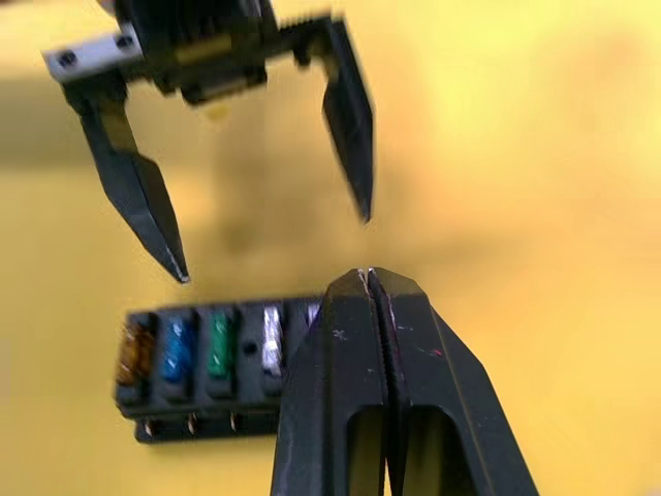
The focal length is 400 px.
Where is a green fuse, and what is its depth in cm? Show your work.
Pixel: (221, 357)
Edge pixels: (220, 314), (220, 378)
Span in pixels = 378 - 314 = 64 px
True span ~ 2.2 cm
Distance from the camera = focal length * true span / span in pixels = 400 * 2.2 / 64 = 13.8 cm
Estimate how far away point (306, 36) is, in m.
0.17
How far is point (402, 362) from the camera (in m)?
0.06
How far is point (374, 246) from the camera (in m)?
0.18
